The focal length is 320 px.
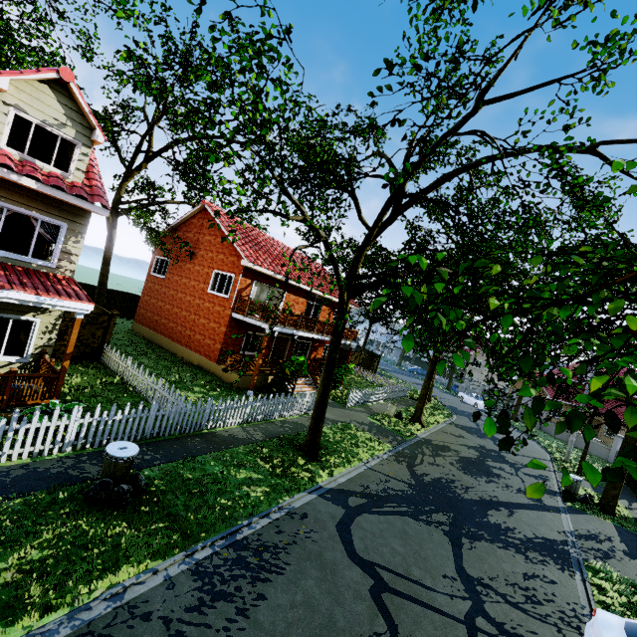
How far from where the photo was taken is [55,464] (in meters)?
7.41

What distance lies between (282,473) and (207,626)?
16.8 feet

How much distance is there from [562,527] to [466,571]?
24.1 ft

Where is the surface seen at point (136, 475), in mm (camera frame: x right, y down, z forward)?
(-4059, 3503, 7117)

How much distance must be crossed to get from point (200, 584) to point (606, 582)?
1115cm

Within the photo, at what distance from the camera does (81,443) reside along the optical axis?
8.16 m

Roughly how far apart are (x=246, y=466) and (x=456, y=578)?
616 centimetres

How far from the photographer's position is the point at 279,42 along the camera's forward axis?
4531 millimetres

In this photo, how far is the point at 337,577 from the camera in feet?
21.9

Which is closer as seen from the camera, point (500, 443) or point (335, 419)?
point (500, 443)

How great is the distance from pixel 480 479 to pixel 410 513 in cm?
669

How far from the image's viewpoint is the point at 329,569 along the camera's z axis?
268 inches

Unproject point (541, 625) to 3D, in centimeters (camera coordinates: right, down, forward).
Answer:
(490, 673, 698)

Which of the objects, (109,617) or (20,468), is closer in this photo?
(109,617)

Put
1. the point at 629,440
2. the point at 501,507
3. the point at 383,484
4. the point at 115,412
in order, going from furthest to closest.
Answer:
1. the point at 629,440
2. the point at 501,507
3. the point at 383,484
4. the point at 115,412

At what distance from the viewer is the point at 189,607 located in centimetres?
518

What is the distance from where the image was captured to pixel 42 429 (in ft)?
24.3

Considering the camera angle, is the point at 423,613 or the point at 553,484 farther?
the point at 553,484

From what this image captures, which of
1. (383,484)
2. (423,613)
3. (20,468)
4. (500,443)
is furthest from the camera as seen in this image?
(383,484)

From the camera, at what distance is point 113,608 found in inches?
192

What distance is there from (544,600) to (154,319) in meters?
23.0

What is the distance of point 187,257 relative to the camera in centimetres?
2098

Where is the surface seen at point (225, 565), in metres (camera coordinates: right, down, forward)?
(-1.80, 4.80, 6.18)
